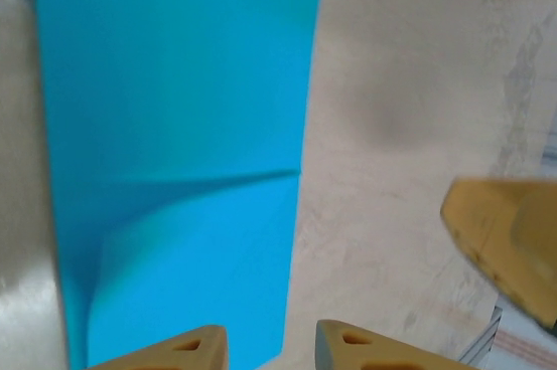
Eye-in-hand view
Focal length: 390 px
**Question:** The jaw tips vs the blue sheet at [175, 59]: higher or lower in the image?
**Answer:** In the image, the jaw tips appear lower than the blue sheet at [175, 59].

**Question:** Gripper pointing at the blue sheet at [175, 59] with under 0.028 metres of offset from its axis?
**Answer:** No.

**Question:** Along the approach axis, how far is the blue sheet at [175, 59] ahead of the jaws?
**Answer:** 0.049 metres ahead.

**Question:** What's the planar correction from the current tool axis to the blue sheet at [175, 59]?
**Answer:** You'd move 0.027 metres left and 0.058 metres up.

